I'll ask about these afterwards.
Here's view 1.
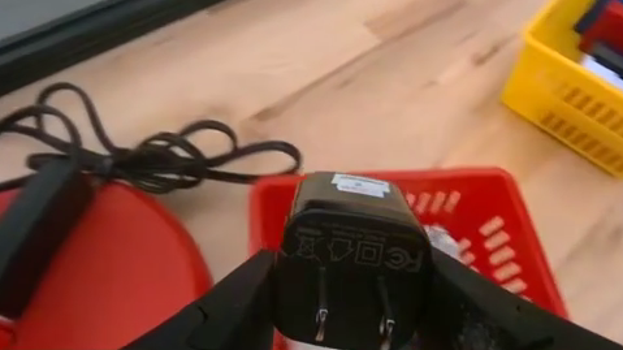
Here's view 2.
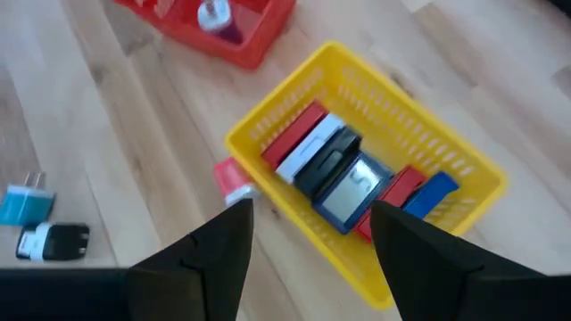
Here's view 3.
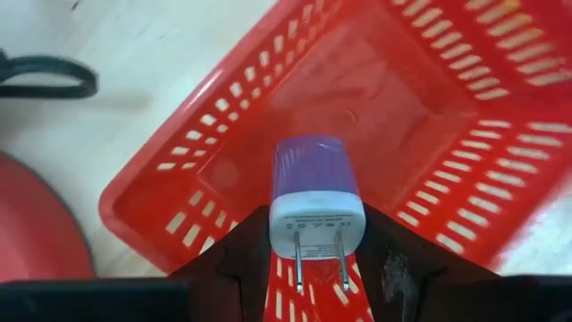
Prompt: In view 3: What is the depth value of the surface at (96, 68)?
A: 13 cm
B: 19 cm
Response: A

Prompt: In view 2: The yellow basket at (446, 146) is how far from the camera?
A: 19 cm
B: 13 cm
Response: A

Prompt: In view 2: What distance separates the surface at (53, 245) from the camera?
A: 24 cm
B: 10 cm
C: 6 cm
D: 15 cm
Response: A

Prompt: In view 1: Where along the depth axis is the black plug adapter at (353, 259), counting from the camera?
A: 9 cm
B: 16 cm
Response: A

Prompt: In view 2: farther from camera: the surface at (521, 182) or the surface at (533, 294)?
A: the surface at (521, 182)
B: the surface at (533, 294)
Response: A

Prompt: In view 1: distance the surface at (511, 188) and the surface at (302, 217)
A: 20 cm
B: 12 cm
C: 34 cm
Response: B

